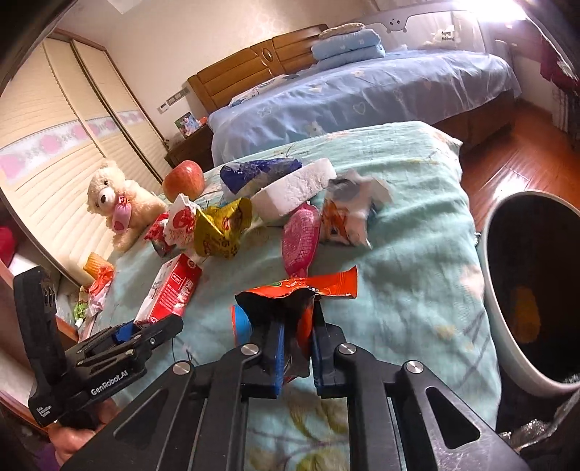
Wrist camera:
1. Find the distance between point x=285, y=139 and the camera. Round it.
Roughly 48 cm.
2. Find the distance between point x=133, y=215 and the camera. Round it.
Roughly 43 cm.
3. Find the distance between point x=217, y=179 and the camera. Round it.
Roughly 42 cm.
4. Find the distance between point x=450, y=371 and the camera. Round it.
Roughly 8 cm.
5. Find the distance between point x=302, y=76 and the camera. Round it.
Roughly 147 cm.
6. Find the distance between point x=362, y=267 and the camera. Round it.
Roughly 16 cm.
